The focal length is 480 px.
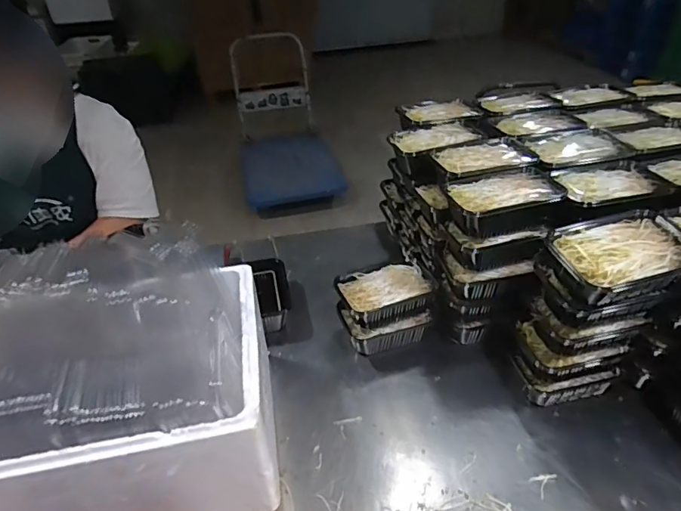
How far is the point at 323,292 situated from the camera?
1.085 m

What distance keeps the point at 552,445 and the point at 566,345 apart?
0.170 m

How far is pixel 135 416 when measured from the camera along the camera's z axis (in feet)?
1.835

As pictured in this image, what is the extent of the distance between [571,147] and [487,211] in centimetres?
29.1

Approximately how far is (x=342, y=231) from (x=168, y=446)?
806mm

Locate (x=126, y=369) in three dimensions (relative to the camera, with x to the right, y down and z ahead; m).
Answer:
(-0.264, 0.141, 0.587)

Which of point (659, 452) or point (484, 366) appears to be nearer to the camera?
point (659, 452)

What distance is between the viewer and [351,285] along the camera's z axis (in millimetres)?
895

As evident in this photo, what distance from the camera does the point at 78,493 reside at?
0.575 meters

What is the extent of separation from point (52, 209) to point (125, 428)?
0.738 m

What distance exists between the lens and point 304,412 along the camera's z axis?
32.43 inches

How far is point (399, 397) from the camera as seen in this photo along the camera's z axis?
0.839 meters

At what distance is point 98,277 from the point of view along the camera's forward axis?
717mm

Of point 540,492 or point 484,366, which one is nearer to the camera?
point 540,492

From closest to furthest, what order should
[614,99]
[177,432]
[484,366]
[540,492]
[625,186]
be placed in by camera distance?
[177,432] → [540,492] → [625,186] → [484,366] → [614,99]

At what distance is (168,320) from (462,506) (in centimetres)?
49.0

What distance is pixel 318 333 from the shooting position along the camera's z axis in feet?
3.224

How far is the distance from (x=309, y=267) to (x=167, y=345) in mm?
575

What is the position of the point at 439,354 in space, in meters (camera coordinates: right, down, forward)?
(0.193, 0.192, 0.924)

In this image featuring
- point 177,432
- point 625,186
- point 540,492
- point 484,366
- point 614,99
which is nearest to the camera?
point 177,432

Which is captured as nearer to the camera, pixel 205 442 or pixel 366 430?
pixel 205 442

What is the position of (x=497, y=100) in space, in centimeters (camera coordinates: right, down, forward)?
(37.7, -37.3, 114.1)

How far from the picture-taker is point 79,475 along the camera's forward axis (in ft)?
1.804
